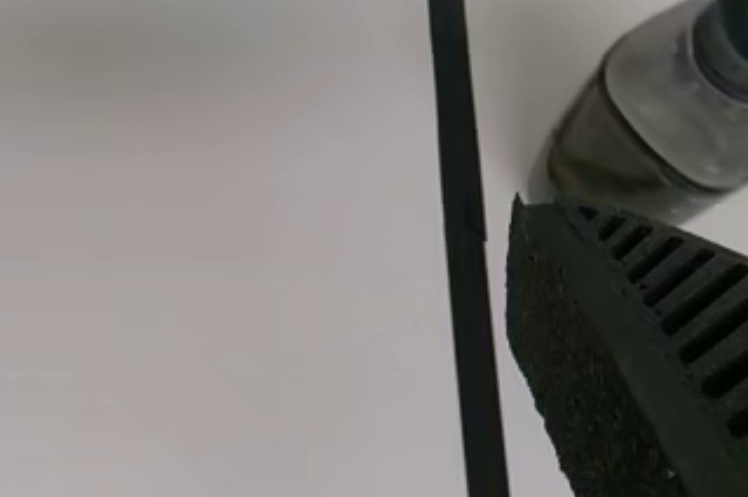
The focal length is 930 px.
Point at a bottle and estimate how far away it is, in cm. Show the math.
Pixel: (699, 97)
Opposite edges: (645, 25), (744, 184)
Apparent size = √((744 − 645)² + (184 − 25)²) = 187 px
Real size ≈ 6.4 cm
Distance from the camera = focal length × real size / apparent size = 930 × 6.4 / 187 = 31.8 cm
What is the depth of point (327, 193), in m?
0.43
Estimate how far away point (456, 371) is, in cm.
40.2
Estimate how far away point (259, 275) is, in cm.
41.5
